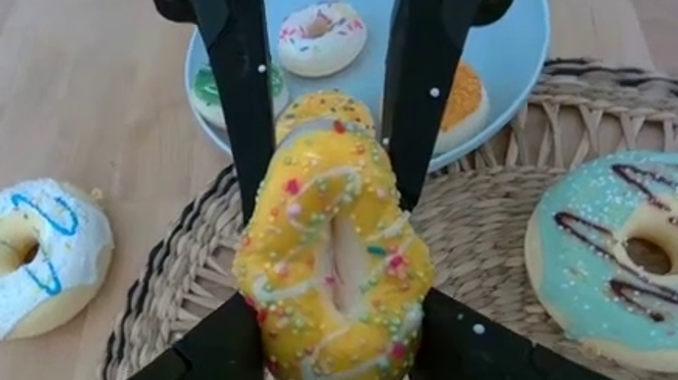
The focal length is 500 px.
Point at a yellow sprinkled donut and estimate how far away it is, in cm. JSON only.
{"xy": [332, 259], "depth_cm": 9.0}
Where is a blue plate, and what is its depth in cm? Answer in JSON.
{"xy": [505, 51], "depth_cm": 23.3}
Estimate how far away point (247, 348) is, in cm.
8.0
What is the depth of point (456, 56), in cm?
9.7
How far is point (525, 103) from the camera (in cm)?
23.6
